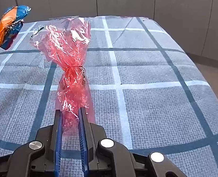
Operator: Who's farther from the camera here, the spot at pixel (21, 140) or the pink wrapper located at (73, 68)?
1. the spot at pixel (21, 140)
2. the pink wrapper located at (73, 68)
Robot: 1.
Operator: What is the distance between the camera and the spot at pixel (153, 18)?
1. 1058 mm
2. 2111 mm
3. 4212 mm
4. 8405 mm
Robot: 1.
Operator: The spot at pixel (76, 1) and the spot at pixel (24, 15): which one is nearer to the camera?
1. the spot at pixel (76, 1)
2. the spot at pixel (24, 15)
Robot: 2.
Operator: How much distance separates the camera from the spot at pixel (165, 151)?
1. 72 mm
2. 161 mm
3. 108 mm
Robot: 2.
